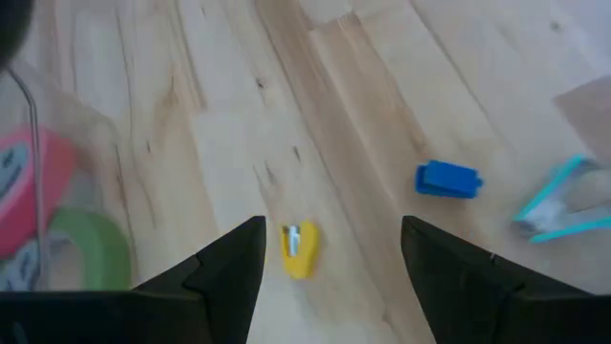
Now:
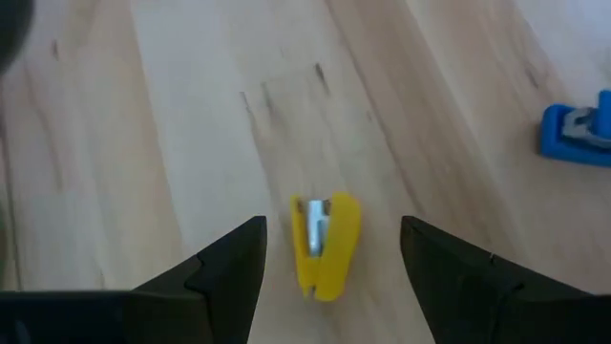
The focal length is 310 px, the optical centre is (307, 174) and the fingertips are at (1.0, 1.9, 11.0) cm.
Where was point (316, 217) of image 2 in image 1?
[293, 235]
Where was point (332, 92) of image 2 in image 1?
[303, 162]
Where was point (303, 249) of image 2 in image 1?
[286, 253]
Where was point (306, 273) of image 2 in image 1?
[287, 265]
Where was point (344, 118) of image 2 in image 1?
[310, 177]
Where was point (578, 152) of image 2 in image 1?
[432, 190]
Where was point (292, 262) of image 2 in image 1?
[280, 259]
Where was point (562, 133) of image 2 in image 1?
[423, 180]
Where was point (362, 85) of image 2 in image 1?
[319, 157]
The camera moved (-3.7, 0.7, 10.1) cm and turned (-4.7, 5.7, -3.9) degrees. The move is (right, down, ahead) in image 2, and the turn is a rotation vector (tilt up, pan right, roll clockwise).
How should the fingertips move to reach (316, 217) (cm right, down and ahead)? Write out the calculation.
Same point in image 1: (293, 235)
Lens distortion: small
Without the rotation = (293, 235) rotated by (4.7, -5.7, 3.9) degrees = (259, 207)
Parallax in x = 259 - 316 = -57 px
Pixels from centre = 259 - 307 = -48 px
Depth = (focal length * move right - pixels from centre * move ahead) / parallax = (310 * (-3.7) - (-48) * 10.1) / (-57) = (-1147 - (-484.8)) / (-57) = -662.2 / (-57) = 11.6 cm
Right of the camera = (x - centre x) * depth / focal length = (316 - 307) * 11.6 / 310 = 0.3 cm
Down from the camera = (y - centre y) * depth / focal length = (217 - 174) * 11.6 / 310 = 1.6 cm
Offset = (right, down, depth) - fingertips = (0.3, 1.6, 11.6) - (1.0, 1.9, 11.0) = (-0.7, -0.3, 0.6) cm
Between the fingers? maybe
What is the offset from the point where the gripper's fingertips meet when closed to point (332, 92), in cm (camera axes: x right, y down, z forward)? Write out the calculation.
Same point in image 1: (303, 162)
Lens distortion: small
Without the rotation = (303, 162) rotated by (4.7, -5.7, 3.9) degrees = (274, 135)
Parallax in x = 274 - 332 = -58 px
Pixels from centre = 274 - 307 = -33 px
Depth = (focal length * move right - pixels from centre * move ahead) / parallax = (310 * (-3.7) - (-33) * 10.1) / (-58) = (-1147 - (-333.3)) / (-58) = -813.7 / (-58) = 14.0 cm
Right of the camera = (x - centre x) * depth / focal length = (332 - 307) * 14.0 / 310 = 1.1 cm
Down from the camera = (y - centre y) * depth / focal length = (92 - 174) * 14.0 / 310 = -3.7 cm
Offset = (right, down, depth) - fingertips = (1.1, -3.7, 14.0) - (1.0, 1.9, 11.0) = (0.1, -5.6, 3.0) cm
Between the fingers? no
